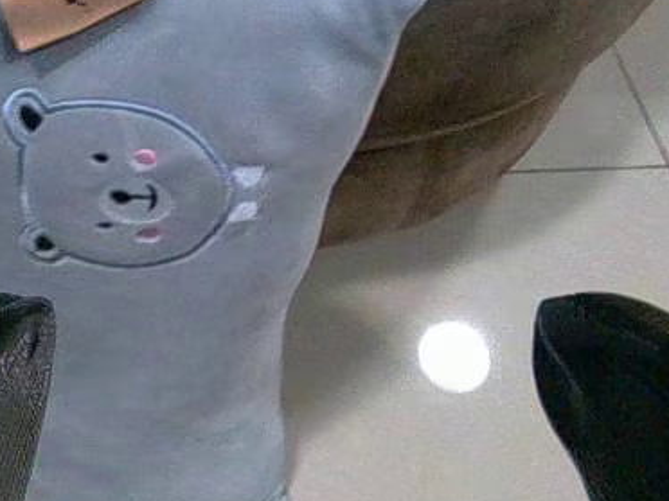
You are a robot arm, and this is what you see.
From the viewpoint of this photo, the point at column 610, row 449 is 3.6 inches away.
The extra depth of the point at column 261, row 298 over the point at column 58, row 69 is 3.6 inches.
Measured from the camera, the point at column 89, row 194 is 10.0 inches away.
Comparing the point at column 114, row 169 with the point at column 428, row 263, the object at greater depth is the point at column 428, row 263.
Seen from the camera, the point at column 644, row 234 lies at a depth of 27.7 inches.
